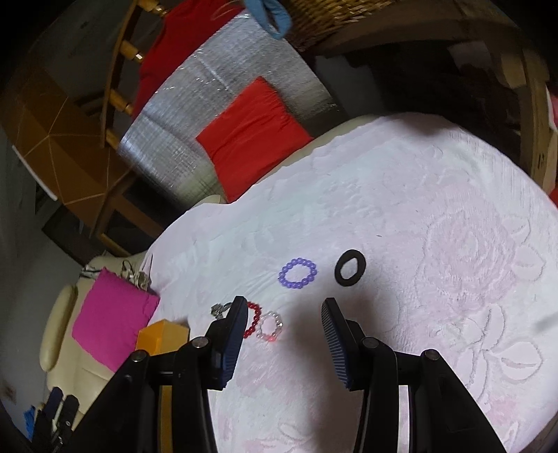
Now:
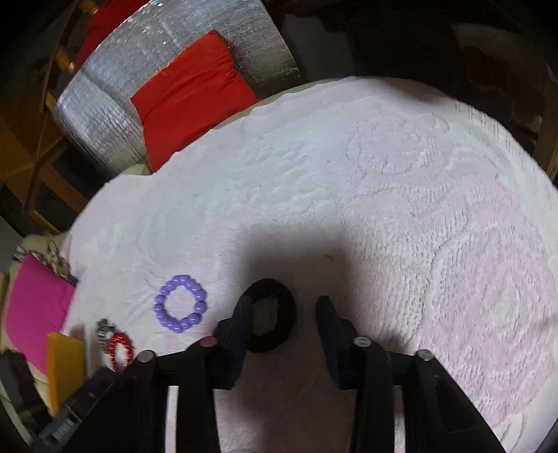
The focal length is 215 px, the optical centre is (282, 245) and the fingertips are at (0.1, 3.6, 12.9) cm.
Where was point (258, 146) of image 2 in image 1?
[328, 181]
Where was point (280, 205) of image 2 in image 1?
[350, 215]
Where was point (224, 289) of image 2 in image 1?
[326, 261]
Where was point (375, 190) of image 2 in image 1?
[398, 202]
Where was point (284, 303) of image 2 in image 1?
[360, 260]
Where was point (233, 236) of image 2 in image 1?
[326, 234]
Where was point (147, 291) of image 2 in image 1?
[267, 274]
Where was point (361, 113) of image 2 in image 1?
[390, 153]
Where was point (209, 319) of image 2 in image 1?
[318, 277]
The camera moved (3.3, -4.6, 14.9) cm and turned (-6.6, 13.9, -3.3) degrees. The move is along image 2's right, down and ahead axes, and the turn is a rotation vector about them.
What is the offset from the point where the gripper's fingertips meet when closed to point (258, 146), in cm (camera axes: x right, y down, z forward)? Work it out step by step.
Same point in image 1: (328, 181)
Lens distortion: too large to triangulate
Depth ≈ 24.9 cm
Right of the camera ≈ -3.0 cm
Down from the camera ≈ -12.5 cm
From the fingertips = (right, down, depth) − fingertips = (-3.0, -12.5, 24.9) − (0.1, 3.6, 12.9) = (-3.1, -16.1, 12.0) cm
Would the fingertips close on that exact spot? no
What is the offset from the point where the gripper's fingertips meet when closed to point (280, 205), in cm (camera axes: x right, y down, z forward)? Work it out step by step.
Same point in image 1: (350, 215)
Lens distortion: too large to triangulate
Depth ≈ 17.6 cm
Right of the camera = (x − centre x) × depth / focal length = (280 − 282) × 17.6 / 215 = -0.2 cm
Down from the camera = (y − centre y) × depth / focal length = (205 − 245) × 17.6 / 215 = -3.3 cm
From the fingertips = (right, down, depth) − fingertips = (-0.2, -3.3, 17.6) − (0.1, 3.6, 12.9) = (-0.3, -6.9, 4.7) cm
Would the fingertips close on that exact spot? no
